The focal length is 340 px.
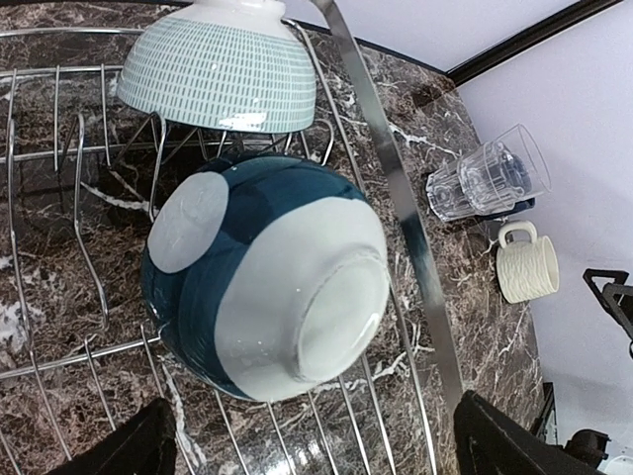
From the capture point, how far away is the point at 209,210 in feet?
0.357

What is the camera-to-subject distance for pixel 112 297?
0.565 ft

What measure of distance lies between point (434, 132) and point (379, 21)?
0.597 ft

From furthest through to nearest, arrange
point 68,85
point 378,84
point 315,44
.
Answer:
point 378,84 → point 315,44 → point 68,85

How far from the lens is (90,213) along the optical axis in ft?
0.573

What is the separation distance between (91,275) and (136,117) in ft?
0.368

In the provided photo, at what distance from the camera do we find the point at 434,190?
1.276 ft

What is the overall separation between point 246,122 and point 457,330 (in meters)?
0.350

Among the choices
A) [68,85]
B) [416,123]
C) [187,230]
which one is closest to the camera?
[187,230]

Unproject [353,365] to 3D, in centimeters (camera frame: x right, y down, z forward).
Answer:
(3.7, 10.5, 26.6)

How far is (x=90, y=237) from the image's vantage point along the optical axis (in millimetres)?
172

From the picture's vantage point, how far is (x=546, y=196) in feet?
1.841

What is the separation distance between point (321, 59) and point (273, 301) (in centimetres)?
32.5

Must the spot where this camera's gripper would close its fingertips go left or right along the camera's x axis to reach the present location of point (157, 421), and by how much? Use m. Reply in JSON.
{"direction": "left", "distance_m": 0.045}

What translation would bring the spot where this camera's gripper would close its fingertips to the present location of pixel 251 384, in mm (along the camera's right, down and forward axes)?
(-23, -1, 23)

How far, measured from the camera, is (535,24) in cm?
46.5

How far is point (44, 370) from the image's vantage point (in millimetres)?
137

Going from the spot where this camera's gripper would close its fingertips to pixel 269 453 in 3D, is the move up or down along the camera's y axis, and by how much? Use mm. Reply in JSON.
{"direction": "down", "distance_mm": 95}

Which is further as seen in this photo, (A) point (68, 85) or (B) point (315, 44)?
(B) point (315, 44)

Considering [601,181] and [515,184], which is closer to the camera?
[515,184]

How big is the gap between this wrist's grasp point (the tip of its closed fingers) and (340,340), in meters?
0.039

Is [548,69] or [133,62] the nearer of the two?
[133,62]

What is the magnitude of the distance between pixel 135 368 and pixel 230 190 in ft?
0.431

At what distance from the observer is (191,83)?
0.123 meters

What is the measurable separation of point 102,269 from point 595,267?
2.496 ft

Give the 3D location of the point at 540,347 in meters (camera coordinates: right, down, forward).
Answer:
(0.520, 0.244, 0.610)

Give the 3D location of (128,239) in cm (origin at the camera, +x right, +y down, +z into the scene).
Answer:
(-10.9, 0.1, 18.6)
